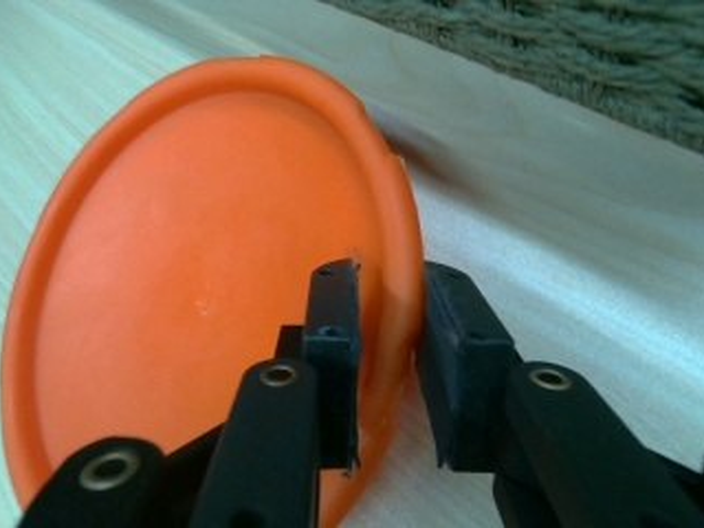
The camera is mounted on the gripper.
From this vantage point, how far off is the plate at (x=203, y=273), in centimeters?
Roughly 13.8 cm
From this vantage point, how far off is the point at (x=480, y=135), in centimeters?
Roughly 14.4 cm
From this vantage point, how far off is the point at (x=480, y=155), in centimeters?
Roughly 14.2 cm
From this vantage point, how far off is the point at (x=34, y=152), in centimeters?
Roughly 20.8 cm
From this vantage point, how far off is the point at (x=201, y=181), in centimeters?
Roughly 15.1 cm
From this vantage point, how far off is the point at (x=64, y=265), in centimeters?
Roughly 16.4 cm
